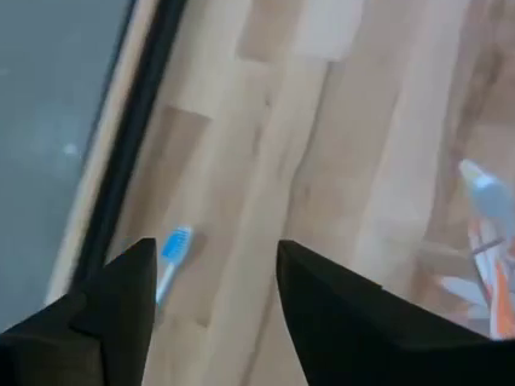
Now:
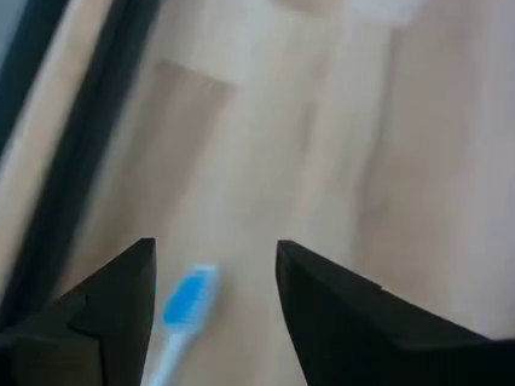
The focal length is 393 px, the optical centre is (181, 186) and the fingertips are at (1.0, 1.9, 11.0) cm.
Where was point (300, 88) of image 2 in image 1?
[255, 114]
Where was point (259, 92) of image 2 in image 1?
[226, 121]
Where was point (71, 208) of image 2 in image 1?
[116, 198]
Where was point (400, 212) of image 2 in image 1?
[321, 195]
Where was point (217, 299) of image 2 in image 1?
[192, 245]
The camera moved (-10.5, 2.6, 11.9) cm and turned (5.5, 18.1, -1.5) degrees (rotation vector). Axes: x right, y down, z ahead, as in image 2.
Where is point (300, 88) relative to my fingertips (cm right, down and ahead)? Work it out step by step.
Same point in image 1: (255, 114)
Lens distortion: small
With the camera's turn undone = (255, 114) rotated by (-5.5, -18.1, 1.5) degrees = (131, 154)
Parallax in x = 131 - 300 = -169 px
Pixels from centre = 131 - 181 = -50 px
Depth = (focal length × move right - pixels from centre × move ahead) / parallax = (393 × (-10.5) - (-50) × 11.9) / (-169) = (-4126.5 - (-595)) / (-169) = -3531.5 / (-169) = 20.9 cm
Right of the camera = (x - centre x) × depth / focal length = (300 - 181) × 20.9 / 393 = 6.3 cm
Down from the camera = (y - centre y) × depth / focal length = (88 - 186) × 20.9 / 393 = -5.2 cm
Offset = (right, down, depth) - fingertips = (6.3, -5.2, 20.9) - (1.0, 1.9, 11.0) = (5.3, -7.1, 9.9) cm
Between the fingers? no
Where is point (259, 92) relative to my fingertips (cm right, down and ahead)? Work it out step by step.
Same point in image 1: (226, 121)
Lens distortion: small
With the camera's turn undone = (226, 121) rotated by (-5.5, -18.1, 1.5) degrees = (102, 159)
Parallax in x = 102 - 259 = -157 px
Pixels from centre = 102 - 181 = -79 px
Depth = (focal length × move right - pixels from centre × move ahead) / parallax = (393 × (-10.5) - (-79) × 11.9) / (-157) = (-4126.5 - (-940.1)) / (-157) = -3186.4 / (-157) = 20.3 cm
Right of the camera = (x - centre x) × depth / focal length = (259 - 181) × 20.3 / 393 = 4.0 cm
Down from the camera = (y - centre y) × depth / focal length = (92 - 186) × 20.3 / 393 = -4.9 cm
Offset = (right, down, depth) - fingertips = (4.0, -4.9, 20.3) - (1.0, 1.9, 11.0) = (3.0, -6.8, 9.3) cm
Between the fingers? no
